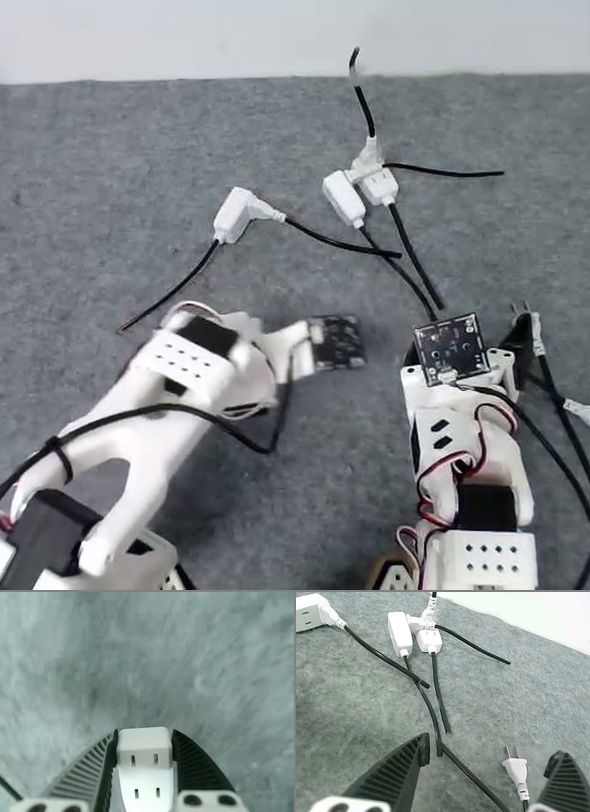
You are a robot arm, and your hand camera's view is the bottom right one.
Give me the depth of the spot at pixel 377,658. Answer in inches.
Close to 9.4 in.
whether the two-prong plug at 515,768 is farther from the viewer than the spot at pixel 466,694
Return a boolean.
False
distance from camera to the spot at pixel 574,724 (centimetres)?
Estimated at 26.2 cm.
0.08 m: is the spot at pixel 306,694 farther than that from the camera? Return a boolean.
True
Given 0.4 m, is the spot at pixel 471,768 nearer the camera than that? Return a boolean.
True
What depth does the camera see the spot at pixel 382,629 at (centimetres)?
It's roughly 26.7 cm from the lens.
